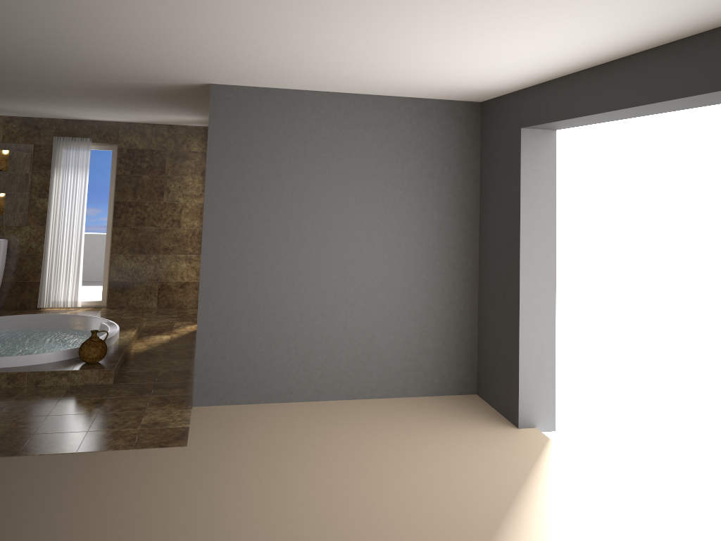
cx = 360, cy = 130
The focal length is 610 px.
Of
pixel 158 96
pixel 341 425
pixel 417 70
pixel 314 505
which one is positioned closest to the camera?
pixel 314 505

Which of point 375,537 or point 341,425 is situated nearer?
point 375,537

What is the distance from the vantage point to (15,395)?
15.6 feet

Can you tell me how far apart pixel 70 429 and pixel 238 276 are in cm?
150

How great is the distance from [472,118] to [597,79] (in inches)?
67.7

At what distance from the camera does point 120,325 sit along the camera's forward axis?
262 inches

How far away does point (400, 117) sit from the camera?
5.21 meters

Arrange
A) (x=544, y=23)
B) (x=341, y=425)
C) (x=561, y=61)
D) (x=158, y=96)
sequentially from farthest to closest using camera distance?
(x=158, y=96), (x=341, y=425), (x=561, y=61), (x=544, y=23)

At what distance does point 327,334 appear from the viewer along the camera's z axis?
4.92 meters

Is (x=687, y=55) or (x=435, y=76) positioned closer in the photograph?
(x=687, y=55)

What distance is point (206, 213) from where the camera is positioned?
479 cm

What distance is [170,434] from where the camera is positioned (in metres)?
4.13

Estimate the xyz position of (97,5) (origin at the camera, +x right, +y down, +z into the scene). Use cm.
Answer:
(-122, -58, 281)

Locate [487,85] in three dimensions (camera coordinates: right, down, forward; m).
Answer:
(0.95, -0.34, 4.56)

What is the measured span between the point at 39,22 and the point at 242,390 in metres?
3.13

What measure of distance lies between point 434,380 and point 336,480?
1712 mm

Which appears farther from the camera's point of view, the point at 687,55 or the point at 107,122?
the point at 107,122

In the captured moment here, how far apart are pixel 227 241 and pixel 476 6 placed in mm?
3026

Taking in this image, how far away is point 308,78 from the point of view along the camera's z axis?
4.51m

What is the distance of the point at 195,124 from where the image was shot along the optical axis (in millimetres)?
8316

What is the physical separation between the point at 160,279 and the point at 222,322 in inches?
154

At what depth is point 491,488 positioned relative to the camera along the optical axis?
3.52 metres

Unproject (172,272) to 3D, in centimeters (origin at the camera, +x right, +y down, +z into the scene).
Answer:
(-257, 193, 830)
